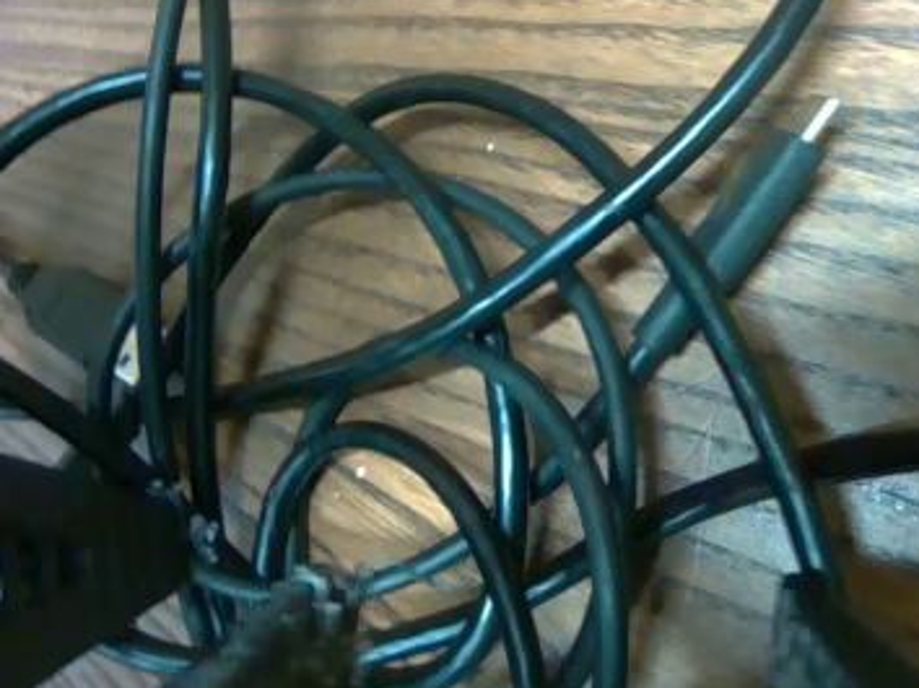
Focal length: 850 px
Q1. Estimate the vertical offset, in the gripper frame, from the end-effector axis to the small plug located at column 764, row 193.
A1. Shift 3.8 cm up.

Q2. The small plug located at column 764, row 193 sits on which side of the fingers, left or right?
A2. It's right for the small plug located at column 764, row 193.

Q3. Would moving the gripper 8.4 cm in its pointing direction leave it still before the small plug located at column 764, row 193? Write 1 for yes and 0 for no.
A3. 0

